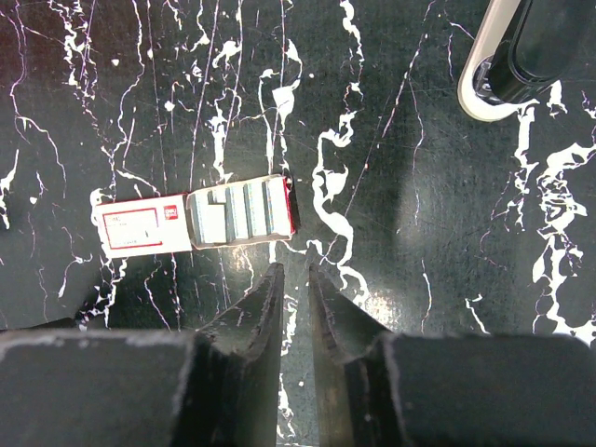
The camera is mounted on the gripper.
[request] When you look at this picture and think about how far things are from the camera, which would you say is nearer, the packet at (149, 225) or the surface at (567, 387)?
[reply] Should be the surface at (567, 387).
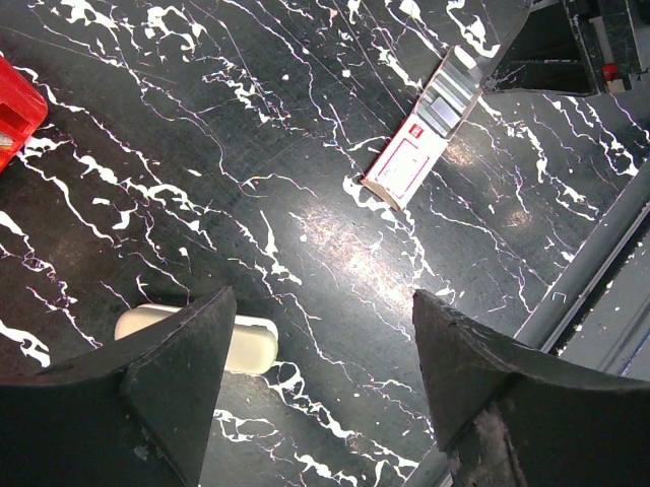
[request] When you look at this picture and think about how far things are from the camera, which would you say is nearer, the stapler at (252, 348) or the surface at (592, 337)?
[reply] Should be the stapler at (252, 348).
